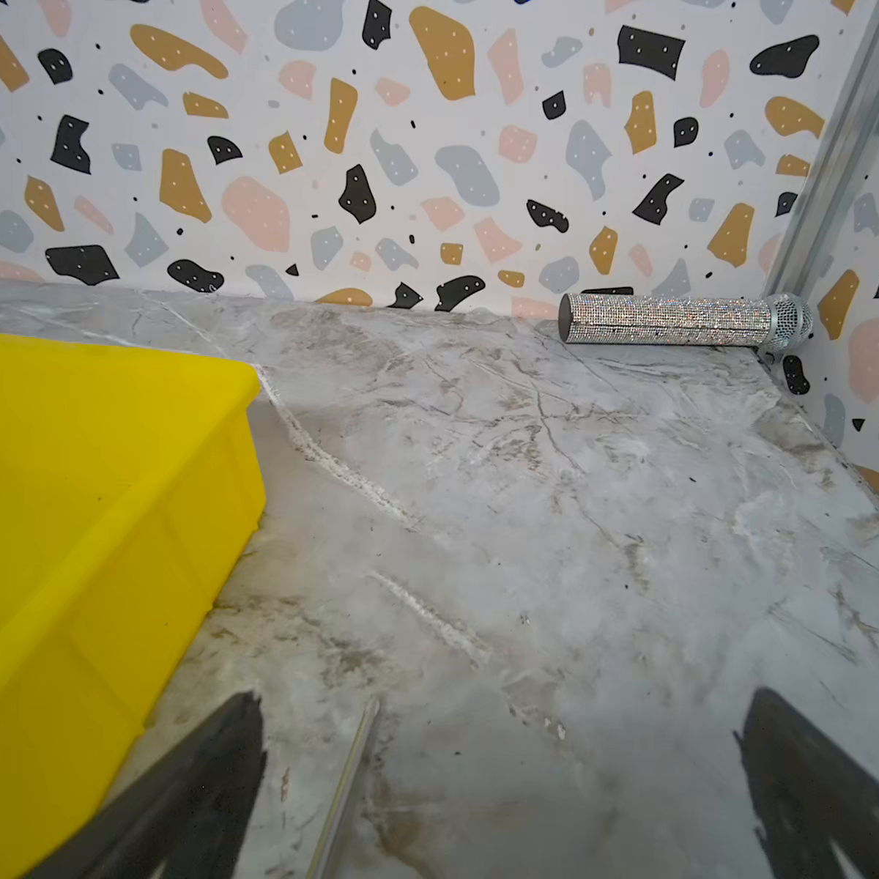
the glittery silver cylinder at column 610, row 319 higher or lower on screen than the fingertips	higher
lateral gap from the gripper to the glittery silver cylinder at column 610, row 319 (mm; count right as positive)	93
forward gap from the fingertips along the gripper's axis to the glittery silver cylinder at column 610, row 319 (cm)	34.6
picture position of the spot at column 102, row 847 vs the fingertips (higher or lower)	lower
